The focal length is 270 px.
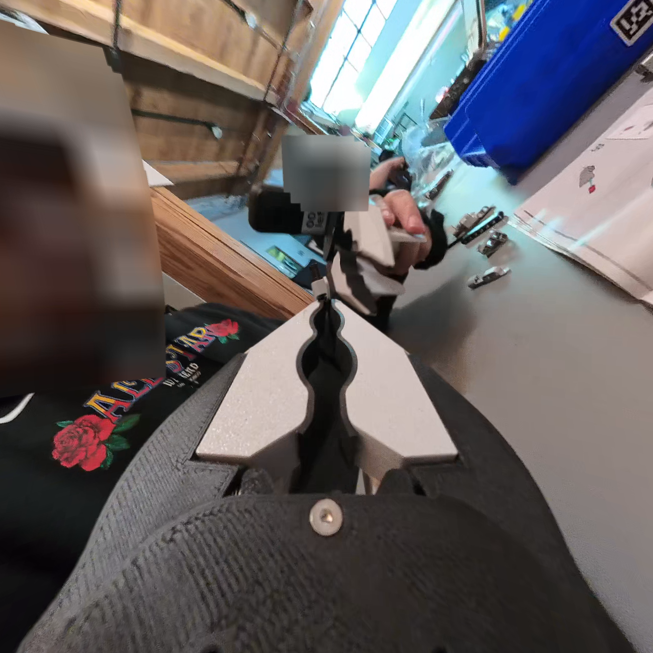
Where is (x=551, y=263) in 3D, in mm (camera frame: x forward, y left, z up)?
(188, -155, 44)

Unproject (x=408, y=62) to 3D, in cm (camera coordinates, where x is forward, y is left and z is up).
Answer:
(454.8, -136.4, 437.9)

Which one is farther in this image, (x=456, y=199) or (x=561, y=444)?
(x=456, y=199)

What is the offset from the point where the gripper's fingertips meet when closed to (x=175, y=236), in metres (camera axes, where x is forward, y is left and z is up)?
(0.666, 0.451, 0.254)

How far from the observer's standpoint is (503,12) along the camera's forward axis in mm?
3174

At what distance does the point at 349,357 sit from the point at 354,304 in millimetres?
100

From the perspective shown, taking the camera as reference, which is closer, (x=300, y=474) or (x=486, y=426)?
(x=486, y=426)

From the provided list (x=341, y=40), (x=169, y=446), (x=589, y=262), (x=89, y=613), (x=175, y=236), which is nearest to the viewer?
(x=89, y=613)

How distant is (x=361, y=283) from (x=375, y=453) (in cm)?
15.8

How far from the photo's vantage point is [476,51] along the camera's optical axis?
3.070ft

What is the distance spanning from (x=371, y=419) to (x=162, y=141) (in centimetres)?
454.0

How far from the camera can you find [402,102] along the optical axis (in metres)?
4.792

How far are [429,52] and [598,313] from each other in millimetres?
6264

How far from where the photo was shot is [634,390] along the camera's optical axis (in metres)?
0.104

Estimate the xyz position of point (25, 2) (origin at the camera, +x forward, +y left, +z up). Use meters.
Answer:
(1.597, 1.756, 1.889)

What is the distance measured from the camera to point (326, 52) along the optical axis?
180.71 inches

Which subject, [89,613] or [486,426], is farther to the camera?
[486,426]

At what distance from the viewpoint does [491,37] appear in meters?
3.246

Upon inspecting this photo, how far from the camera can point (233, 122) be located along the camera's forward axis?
422.6cm

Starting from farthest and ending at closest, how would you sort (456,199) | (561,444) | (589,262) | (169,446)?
(456,199) → (589,262) → (561,444) → (169,446)

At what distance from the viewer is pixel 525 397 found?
5.55 inches

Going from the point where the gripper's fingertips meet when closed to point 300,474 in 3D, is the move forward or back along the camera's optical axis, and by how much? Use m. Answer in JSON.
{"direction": "forward", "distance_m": 0.109}

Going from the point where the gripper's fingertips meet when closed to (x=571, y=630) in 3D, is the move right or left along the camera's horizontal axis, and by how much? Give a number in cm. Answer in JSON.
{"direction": "right", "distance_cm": 3.4}

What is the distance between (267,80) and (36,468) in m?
5.749

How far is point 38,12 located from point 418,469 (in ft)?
10.090

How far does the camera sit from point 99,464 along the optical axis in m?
0.223

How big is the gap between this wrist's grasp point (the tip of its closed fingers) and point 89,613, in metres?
0.131
